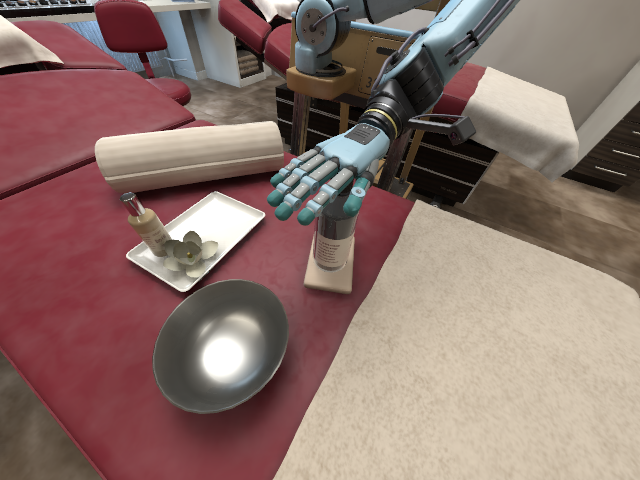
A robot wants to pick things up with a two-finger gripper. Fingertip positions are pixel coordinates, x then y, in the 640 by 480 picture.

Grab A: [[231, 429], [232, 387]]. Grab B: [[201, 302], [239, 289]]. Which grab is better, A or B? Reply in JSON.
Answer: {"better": "A", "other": "too_narrow"}

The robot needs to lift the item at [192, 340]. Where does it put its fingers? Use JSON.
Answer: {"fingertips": [[233, 368], [236, 421]]}

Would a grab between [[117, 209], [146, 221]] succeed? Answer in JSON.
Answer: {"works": true}

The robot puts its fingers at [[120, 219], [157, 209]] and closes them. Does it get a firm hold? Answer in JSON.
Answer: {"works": true}

